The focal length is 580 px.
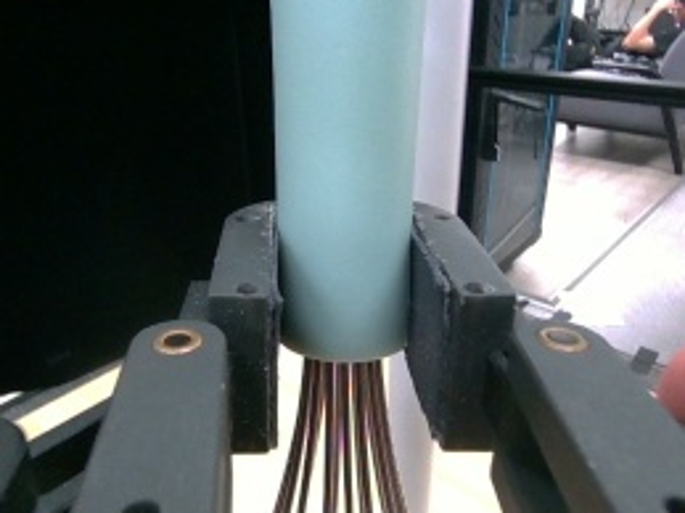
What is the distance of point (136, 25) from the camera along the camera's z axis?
1107mm

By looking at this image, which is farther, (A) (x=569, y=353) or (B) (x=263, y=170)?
(B) (x=263, y=170)

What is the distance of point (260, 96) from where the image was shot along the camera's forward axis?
139.7cm

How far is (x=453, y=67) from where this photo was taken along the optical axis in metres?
0.161

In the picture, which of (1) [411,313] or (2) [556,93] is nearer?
(1) [411,313]

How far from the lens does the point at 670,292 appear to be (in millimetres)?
1937

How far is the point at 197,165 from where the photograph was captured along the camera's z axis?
132.2cm

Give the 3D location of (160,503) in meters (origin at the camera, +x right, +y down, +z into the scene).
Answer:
(-0.016, 0.021, 0.049)

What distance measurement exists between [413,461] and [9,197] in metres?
1.064

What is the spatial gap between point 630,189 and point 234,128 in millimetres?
2119

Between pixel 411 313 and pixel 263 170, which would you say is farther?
pixel 263 170

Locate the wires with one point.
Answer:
(331, 472)

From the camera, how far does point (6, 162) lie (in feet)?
3.328

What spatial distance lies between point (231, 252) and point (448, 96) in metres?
0.100

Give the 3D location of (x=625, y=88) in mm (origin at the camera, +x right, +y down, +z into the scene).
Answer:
(502, -300, 1042)

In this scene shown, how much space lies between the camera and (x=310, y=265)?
9.1cm

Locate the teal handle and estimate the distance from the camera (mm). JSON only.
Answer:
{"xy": [347, 144], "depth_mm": 85}

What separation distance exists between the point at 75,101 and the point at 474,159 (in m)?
0.985

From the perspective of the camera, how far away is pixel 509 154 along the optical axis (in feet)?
5.952
